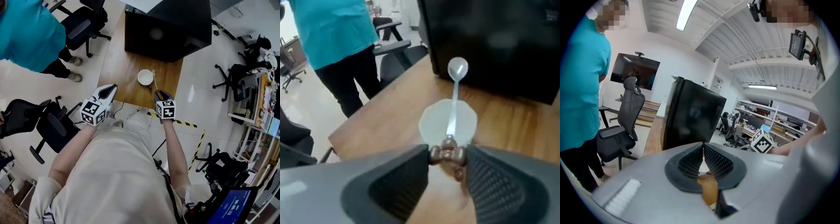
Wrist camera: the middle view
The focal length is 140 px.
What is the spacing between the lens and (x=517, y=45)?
0.223 metres

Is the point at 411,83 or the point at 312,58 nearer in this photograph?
the point at 411,83

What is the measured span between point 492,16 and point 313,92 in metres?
2.732

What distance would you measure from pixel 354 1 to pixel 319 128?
153.9cm

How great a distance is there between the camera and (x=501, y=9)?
0.191 meters

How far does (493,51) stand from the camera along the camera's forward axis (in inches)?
10.78

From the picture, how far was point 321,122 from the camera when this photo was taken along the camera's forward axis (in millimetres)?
1692

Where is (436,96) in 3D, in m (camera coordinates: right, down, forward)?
(0.048, -0.045, 0.431)

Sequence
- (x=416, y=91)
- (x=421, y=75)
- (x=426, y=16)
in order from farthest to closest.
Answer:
(x=421, y=75) > (x=416, y=91) > (x=426, y=16)

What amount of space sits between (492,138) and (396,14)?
334.9cm

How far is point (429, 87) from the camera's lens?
18.39 inches

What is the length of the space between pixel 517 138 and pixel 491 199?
0.826 feet

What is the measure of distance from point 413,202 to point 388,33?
318.3 centimetres

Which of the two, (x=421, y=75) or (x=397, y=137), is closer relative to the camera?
(x=397, y=137)

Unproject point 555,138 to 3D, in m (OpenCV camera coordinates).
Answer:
(0.293, 0.078, 0.243)

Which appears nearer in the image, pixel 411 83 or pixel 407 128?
pixel 407 128

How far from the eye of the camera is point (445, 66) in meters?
0.420

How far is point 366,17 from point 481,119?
2.616 ft

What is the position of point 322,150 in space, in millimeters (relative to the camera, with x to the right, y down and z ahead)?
(-1006, 427, 1423)

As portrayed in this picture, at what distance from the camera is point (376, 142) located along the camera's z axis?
0.385 meters

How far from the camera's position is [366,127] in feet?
1.403

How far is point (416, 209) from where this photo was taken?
10.33 inches

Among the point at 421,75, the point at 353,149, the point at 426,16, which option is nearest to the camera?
the point at 426,16
